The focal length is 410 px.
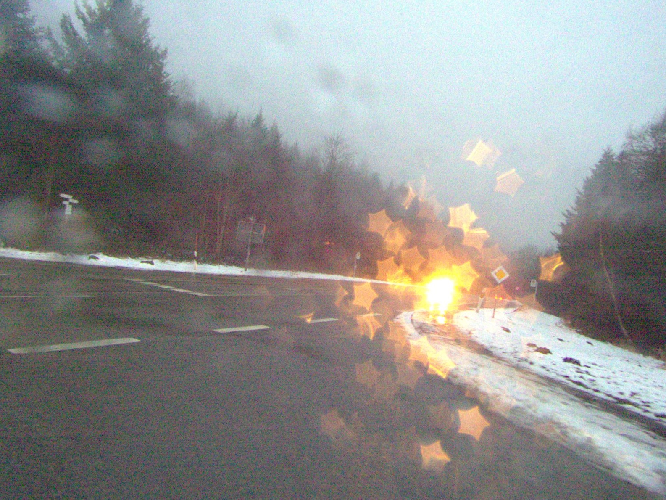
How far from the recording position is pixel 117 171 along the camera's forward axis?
3099 cm

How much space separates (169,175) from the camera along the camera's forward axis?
1415 inches

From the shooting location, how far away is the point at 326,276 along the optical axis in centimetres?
4077

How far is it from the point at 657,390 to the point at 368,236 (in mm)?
54329

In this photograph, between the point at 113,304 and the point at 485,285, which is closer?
the point at 113,304

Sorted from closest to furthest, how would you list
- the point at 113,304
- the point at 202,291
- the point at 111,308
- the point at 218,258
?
the point at 111,308
the point at 113,304
the point at 202,291
the point at 218,258

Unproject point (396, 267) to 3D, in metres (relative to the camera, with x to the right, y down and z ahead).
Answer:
(11.91, 3.22, 77.00)

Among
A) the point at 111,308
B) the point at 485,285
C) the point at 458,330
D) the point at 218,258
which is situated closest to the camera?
the point at 111,308

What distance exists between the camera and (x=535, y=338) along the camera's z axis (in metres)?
14.2

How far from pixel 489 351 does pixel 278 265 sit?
3414cm

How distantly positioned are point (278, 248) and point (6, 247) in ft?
101

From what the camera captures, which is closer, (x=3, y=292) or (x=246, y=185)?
(x=3, y=292)

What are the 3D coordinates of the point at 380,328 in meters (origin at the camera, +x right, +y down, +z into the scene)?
(1.22, 1.95, 10.57)

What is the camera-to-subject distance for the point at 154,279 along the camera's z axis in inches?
577

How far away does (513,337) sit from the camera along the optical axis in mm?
12799

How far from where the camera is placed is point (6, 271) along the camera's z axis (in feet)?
39.0

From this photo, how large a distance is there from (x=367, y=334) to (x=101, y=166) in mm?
29775

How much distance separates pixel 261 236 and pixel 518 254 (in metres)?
16.5

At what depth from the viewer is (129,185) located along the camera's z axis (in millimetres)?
30954

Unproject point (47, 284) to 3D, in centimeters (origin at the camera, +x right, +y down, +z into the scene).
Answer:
(-684, 81, 1036)

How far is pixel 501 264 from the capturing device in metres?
17.5

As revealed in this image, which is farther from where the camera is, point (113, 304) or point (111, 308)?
point (113, 304)

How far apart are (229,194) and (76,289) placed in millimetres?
24176
